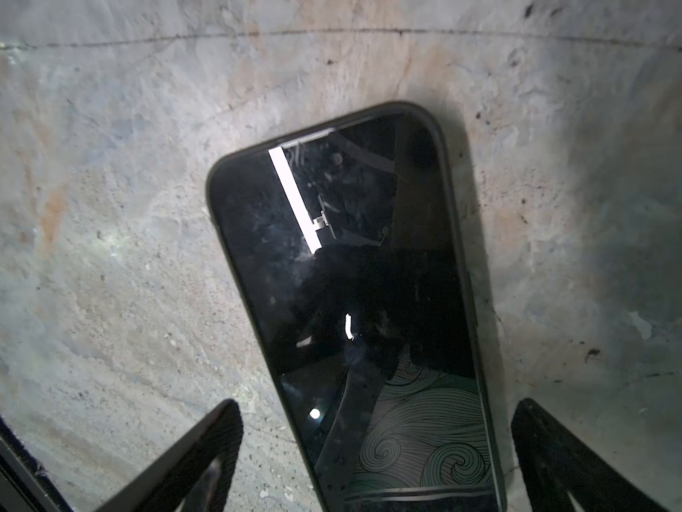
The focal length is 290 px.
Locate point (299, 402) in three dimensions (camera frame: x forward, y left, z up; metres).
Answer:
(0.110, 0.015, -0.051)

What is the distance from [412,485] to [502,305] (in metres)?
0.076

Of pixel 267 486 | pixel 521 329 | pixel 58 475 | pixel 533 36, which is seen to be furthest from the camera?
pixel 58 475

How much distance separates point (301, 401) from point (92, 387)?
0.106m

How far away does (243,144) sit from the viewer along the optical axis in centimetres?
9.7

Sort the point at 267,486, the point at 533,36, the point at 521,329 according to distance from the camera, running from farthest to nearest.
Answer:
the point at 267,486, the point at 521,329, the point at 533,36

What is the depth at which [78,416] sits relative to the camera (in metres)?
0.155

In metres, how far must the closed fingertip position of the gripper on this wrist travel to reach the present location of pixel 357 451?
0.027

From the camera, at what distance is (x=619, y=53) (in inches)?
2.59

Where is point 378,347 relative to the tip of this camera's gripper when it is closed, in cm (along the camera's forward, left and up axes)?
(0.2, -0.3, 2.1)

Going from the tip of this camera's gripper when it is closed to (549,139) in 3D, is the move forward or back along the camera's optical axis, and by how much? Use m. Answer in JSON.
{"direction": "back", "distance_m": 0.019}

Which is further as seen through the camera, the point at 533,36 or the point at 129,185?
the point at 129,185

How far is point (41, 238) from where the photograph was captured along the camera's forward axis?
0.418 ft

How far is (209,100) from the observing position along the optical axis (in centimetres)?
9.5

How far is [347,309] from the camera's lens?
0.094 m

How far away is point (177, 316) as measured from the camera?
0.124 m

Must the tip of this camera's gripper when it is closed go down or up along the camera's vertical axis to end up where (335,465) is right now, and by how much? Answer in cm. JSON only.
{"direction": "down", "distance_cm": 2.8}

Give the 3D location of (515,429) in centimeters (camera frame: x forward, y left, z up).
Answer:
(9.1, -5.9, -5.4)

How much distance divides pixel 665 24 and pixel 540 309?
0.077 m

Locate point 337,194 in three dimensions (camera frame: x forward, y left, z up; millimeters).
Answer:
(84, 0, 17)

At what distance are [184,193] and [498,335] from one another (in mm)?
119

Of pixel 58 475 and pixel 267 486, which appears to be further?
pixel 58 475

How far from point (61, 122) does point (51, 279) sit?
0.060m

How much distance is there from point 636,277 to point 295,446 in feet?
0.465

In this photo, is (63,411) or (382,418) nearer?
(382,418)

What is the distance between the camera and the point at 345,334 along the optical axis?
0.097 metres

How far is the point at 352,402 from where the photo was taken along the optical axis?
10.5 cm
